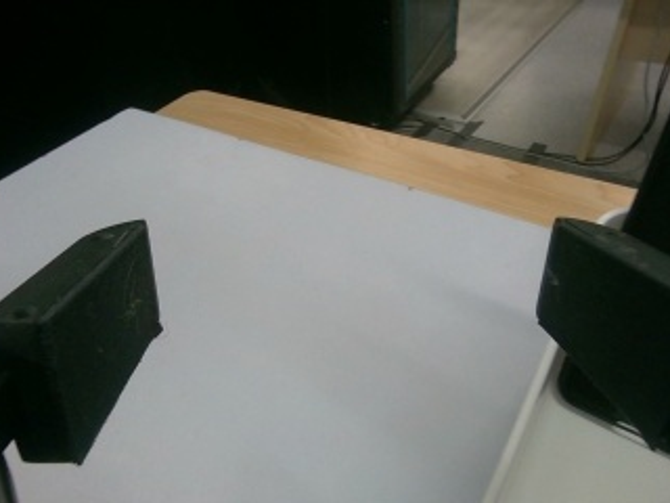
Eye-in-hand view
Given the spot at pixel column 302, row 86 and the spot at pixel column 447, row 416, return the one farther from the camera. spot at pixel column 302, row 86
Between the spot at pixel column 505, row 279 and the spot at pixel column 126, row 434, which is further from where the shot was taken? spot at pixel column 505, row 279
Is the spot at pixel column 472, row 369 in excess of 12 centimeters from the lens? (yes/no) Yes
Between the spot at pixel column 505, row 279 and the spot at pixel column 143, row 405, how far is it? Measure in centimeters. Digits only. 24.2
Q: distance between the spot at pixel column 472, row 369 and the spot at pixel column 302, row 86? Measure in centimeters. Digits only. 138.3
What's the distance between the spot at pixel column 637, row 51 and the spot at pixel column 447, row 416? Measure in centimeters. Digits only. 139.0
